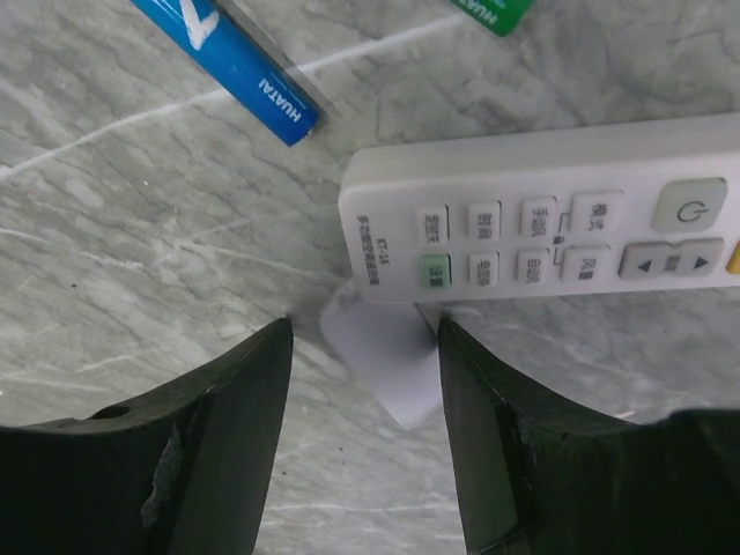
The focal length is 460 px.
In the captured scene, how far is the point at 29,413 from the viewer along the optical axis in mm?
208

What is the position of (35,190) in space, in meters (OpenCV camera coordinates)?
(-0.094, -0.023, 0.124)

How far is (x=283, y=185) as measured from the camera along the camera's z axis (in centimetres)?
11.7

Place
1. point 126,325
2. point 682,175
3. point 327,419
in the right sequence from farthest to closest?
point 327,419
point 126,325
point 682,175

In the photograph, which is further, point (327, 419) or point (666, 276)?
point (327, 419)

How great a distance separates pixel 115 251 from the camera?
13.7 centimetres

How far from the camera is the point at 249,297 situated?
0.146m

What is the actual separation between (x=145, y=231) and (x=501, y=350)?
0.389 ft

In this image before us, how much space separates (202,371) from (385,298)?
0.046 m

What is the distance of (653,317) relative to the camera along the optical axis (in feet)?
0.460

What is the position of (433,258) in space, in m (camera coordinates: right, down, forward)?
(0.013, -0.004, 0.105)

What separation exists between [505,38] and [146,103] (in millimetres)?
81

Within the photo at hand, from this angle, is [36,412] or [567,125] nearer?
[567,125]

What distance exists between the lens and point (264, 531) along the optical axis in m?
0.288

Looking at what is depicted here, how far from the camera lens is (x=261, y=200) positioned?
4.76 inches

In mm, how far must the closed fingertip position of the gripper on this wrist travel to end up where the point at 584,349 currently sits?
75

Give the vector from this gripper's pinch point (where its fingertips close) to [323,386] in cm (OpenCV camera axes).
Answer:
(-1.6, 2.5, 2.7)

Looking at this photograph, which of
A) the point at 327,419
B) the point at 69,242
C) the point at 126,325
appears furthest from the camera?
the point at 327,419

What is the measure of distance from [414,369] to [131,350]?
107 mm

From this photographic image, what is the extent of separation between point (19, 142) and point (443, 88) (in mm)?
107

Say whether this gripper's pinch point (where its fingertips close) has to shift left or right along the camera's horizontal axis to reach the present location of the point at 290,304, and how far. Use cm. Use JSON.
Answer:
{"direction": "left", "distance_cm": 2.3}

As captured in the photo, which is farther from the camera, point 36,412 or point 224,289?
point 36,412

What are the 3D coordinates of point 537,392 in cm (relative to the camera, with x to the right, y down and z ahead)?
(3.0, 2.3, 8.7)

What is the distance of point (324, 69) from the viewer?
0.098 m

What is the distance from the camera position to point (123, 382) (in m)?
0.185

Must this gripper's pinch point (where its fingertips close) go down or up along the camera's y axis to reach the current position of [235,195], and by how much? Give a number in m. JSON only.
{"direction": "up", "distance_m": 0.039}

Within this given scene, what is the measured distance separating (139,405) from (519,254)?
3.23 inches
